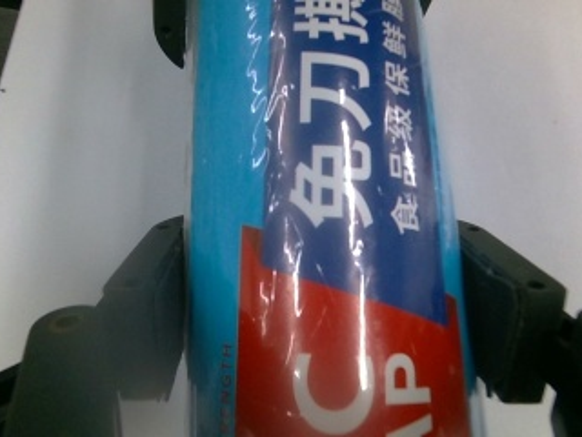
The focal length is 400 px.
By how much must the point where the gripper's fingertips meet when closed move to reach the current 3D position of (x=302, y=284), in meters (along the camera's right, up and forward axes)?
(-0.003, -0.003, -0.054)

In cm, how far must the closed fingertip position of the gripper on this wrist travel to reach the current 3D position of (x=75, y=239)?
12.0

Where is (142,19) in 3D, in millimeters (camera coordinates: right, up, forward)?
(-79, 106, 207)

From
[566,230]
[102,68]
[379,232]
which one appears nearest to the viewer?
[379,232]

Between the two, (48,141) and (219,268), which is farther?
(48,141)

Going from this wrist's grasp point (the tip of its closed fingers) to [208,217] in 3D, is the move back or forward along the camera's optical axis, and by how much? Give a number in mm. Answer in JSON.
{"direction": "back", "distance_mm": 44}

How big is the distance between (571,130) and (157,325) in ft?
0.857

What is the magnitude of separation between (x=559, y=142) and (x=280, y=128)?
231 millimetres

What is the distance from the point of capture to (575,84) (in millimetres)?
245

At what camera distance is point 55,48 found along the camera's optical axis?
0.196 meters

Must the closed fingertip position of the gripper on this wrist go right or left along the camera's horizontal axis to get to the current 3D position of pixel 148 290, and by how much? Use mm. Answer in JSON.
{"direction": "left", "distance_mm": 30}

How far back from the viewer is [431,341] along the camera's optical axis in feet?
0.204

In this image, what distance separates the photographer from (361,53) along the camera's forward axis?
6.8cm

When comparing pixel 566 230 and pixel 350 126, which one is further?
pixel 566 230

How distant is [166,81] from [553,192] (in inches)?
8.61

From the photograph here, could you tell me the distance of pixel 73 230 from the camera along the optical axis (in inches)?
6.94

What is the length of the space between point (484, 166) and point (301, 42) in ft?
0.607

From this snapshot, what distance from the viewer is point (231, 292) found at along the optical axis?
62 millimetres

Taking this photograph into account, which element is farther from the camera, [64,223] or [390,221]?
[64,223]

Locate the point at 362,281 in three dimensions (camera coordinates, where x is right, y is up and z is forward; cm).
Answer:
(1.1, -0.9, 5.9)

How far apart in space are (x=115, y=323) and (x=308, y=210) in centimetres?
3.7

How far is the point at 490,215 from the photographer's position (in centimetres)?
21.3

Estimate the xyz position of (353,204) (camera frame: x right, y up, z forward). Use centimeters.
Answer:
(1.0, 0.2, 6.1)

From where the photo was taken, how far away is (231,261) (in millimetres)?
63

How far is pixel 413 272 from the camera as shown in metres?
0.062

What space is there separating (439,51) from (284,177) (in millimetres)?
212

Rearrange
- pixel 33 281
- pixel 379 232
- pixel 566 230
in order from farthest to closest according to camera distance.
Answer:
pixel 566 230 → pixel 33 281 → pixel 379 232
